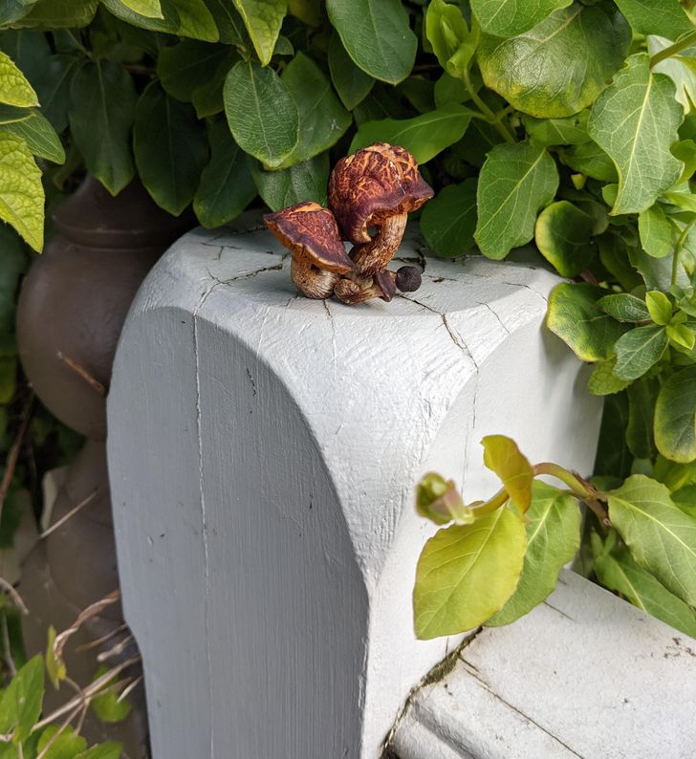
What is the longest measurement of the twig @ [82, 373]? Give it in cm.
About 2.2 cm.
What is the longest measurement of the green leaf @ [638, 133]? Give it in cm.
About 4.3 cm.
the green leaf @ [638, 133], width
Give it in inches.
roughly 0.9 in
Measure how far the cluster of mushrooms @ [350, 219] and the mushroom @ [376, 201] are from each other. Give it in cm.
approx 0.9 cm
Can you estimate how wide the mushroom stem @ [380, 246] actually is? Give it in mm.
7 mm wide.
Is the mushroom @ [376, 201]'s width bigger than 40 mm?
no
